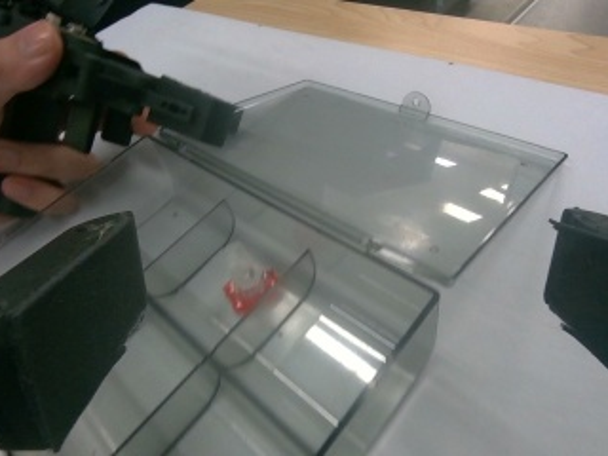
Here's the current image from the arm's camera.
The depth at the point at 356,363 is 0.166 m.
The depth at the point at 363,375 is 0.162 m.
Between the point at 75,124 and the point at 344,437, the one more in the foreground is the point at 344,437.
